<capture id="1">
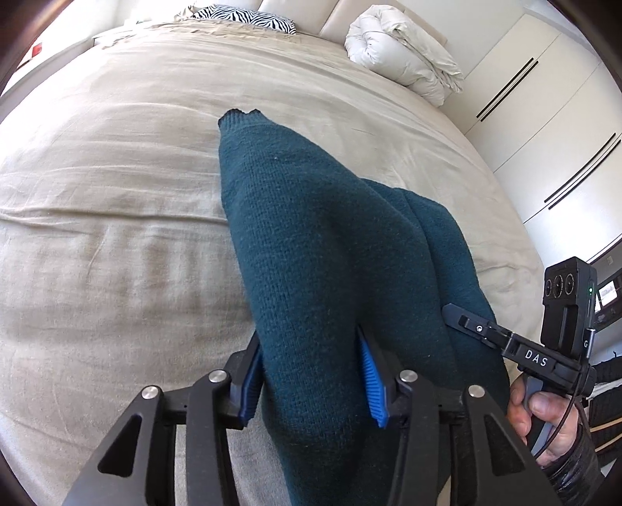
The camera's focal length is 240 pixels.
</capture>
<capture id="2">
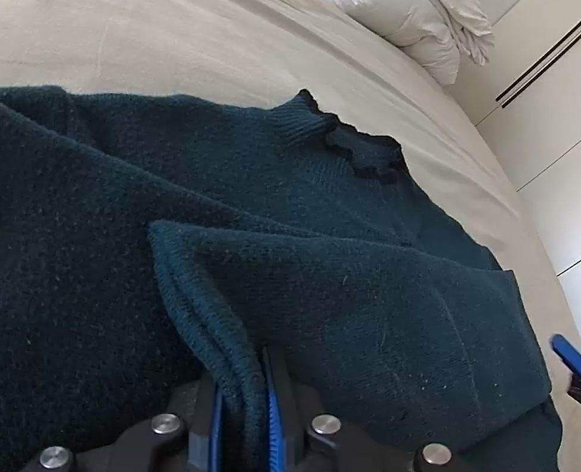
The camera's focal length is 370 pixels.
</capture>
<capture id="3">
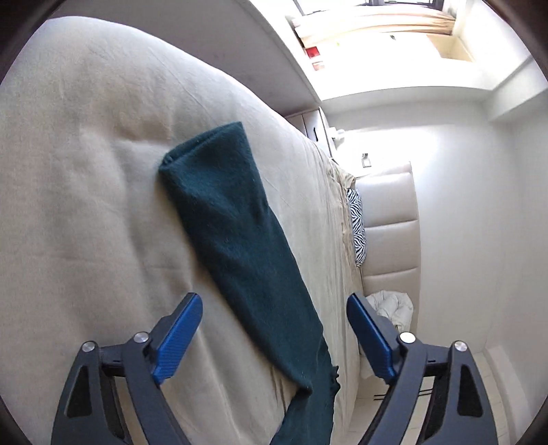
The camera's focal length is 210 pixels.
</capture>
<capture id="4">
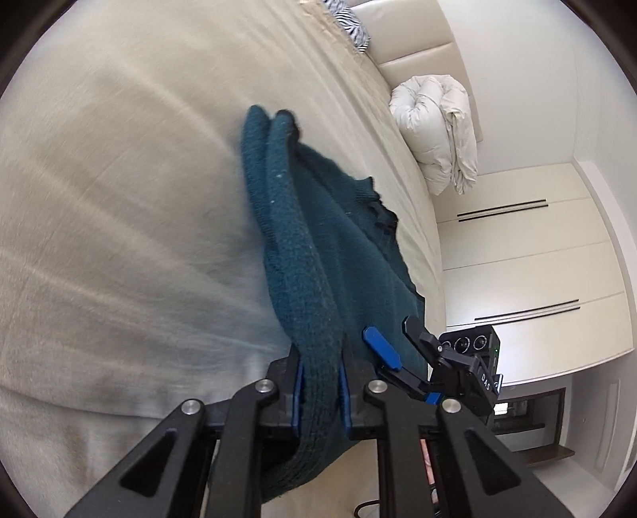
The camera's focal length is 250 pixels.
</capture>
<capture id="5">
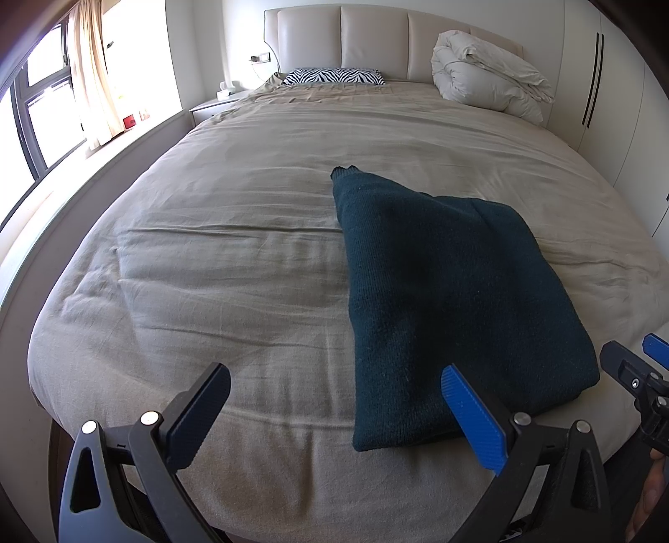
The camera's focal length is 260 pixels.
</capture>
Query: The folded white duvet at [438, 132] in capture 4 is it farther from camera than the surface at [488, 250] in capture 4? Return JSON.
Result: {"value": false}
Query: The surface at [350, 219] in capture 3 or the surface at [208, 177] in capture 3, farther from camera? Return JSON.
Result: {"value": "surface at [350, 219] in capture 3"}
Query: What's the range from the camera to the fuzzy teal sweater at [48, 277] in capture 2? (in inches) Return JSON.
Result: {"value_in": 3.1}
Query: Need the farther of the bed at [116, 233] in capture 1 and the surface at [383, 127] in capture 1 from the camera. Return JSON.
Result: {"value": "surface at [383, 127] in capture 1"}
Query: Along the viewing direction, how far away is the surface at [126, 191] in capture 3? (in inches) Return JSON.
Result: {"value_in": 3.3}
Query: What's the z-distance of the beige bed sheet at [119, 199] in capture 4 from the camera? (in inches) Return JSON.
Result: {"value_in": 2.9}
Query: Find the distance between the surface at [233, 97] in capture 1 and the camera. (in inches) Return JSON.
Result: {"value_in": 9.3}
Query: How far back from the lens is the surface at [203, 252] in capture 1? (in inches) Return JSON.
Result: {"value_in": 5.3}
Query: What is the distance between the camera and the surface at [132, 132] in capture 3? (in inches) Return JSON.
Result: {"value_in": 3.5}
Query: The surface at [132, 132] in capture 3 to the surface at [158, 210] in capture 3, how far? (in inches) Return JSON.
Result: {"value_in": 2.0}
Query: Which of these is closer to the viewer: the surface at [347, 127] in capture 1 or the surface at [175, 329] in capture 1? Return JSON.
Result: {"value": "surface at [175, 329] in capture 1"}
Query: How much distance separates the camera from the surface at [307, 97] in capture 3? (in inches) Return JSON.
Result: {"value_in": 52.0}
